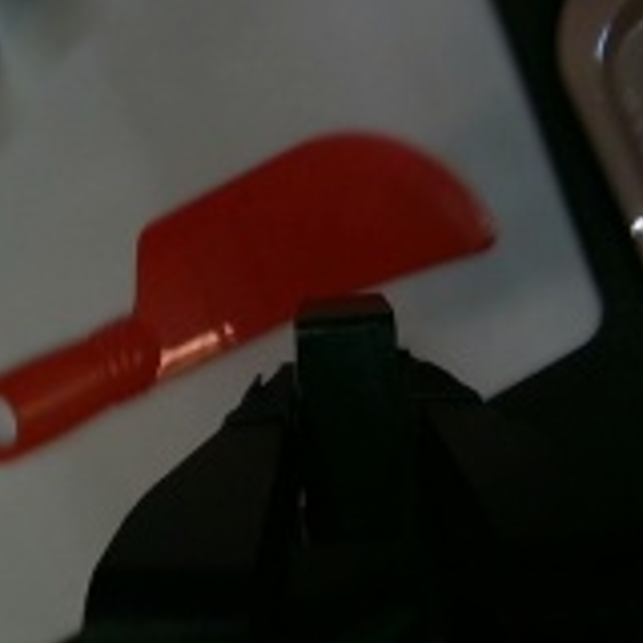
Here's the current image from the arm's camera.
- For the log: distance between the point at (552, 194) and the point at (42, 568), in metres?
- 0.220 metres
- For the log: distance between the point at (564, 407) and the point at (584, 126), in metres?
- 0.066 metres
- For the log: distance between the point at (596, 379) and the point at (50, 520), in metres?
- 0.204 metres
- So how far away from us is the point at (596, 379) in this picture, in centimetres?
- 19.5 centimetres
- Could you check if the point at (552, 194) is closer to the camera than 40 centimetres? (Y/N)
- Y
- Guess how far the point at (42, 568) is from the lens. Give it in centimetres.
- 25.3 centimetres
